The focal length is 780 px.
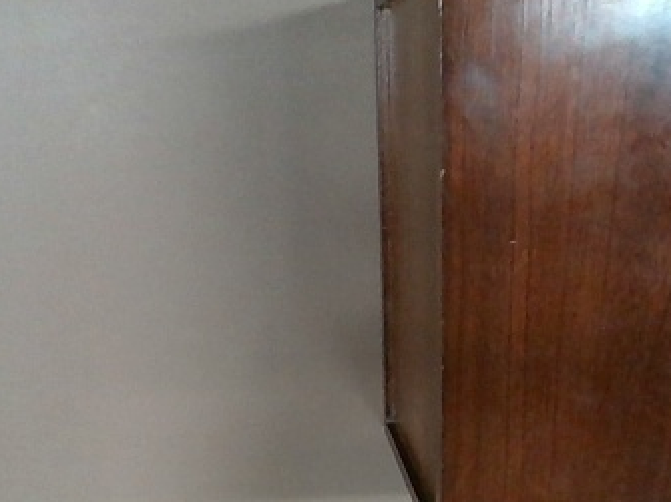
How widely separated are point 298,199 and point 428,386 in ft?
0.693

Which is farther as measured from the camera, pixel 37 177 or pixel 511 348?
pixel 37 177

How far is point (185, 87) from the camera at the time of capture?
596 mm

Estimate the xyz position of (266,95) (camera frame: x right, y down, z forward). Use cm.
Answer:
(-5.5, -11.9, 60.3)

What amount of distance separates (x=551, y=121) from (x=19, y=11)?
39.8 cm

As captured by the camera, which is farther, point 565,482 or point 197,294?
point 197,294

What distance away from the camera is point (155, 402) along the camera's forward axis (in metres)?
0.639

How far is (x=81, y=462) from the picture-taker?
2.105 ft

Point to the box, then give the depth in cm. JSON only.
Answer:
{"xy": [639, 233], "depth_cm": 42.8}

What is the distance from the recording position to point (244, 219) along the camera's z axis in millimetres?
618

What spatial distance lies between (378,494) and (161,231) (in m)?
0.293

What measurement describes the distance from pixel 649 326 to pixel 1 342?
0.479 metres

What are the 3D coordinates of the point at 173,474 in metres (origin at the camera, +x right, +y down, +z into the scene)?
(-0.140, 0.194, 0.652)

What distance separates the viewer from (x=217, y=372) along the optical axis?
2.097ft

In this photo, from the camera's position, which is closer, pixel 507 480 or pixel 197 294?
pixel 507 480

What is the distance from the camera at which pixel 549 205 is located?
1.379 ft

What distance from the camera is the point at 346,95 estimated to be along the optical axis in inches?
23.98

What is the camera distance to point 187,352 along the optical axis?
0.633 m
